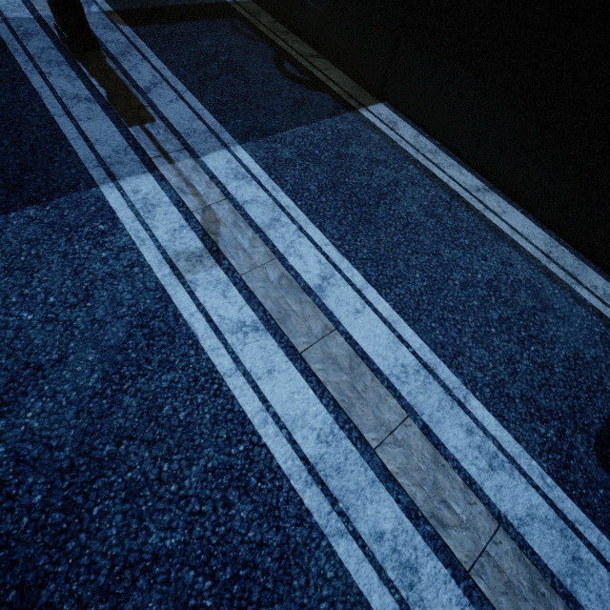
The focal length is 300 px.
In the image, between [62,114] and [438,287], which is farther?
[62,114]

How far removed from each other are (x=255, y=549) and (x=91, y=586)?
123 centimetres

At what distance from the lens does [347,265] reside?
4.24 meters

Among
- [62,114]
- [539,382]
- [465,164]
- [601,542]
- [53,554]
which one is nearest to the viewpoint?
[53,554]

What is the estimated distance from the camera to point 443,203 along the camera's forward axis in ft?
17.2

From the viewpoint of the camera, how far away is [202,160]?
15.9ft

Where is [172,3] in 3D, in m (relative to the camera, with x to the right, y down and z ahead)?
(-3.14, -7.18, 7.26)

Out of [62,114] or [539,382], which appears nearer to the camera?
[539,382]

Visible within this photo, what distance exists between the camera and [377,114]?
631cm

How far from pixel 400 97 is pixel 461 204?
285 centimetres

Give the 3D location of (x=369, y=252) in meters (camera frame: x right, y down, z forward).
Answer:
(0.93, -0.77, 4.43)

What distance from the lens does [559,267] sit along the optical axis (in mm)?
4930

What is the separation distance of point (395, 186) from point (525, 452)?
422 cm

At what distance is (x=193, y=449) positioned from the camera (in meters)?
2.86

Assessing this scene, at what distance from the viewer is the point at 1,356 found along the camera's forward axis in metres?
2.98

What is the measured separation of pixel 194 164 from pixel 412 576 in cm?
562

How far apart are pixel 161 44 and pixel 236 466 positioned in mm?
8028

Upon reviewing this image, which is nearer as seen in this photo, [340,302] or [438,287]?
[340,302]

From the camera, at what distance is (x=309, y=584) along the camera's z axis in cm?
253

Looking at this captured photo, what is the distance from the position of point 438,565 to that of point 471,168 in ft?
20.5

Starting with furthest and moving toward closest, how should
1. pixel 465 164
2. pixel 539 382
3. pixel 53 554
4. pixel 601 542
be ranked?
pixel 465 164 → pixel 539 382 → pixel 601 542 → pixel 53 554

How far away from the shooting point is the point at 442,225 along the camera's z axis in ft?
16.3

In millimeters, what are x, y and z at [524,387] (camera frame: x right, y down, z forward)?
(2707, 1016, 3758)
